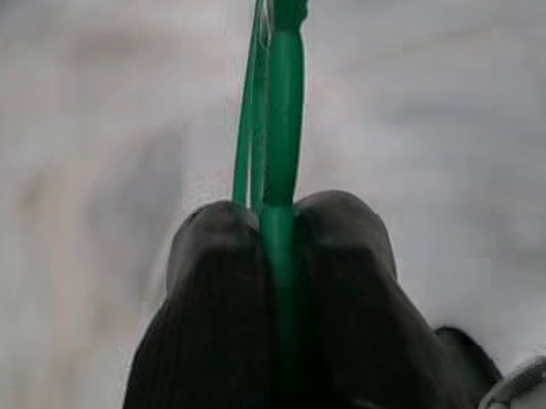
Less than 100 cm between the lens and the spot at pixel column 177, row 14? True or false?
true

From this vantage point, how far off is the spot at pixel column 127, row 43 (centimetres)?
approximately 78.4 cm

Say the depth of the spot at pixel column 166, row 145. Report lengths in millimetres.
approximately 765 mm

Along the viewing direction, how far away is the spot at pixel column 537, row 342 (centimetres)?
approximately 65.0 cm

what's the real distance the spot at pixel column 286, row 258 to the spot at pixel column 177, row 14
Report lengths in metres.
approximately 0.772 m

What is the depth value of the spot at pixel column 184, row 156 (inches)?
approximately 30.0 in

